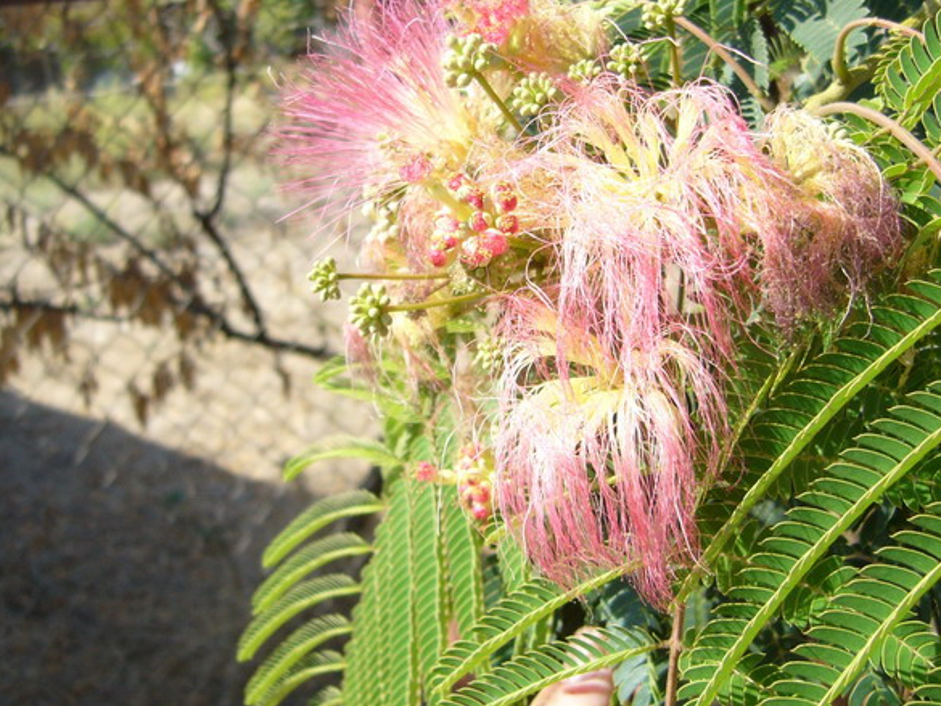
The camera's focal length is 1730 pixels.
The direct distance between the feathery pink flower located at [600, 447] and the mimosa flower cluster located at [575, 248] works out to 30 mm.
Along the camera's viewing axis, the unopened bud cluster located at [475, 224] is 257 mm out.
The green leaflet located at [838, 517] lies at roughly 246 mm from the camera.
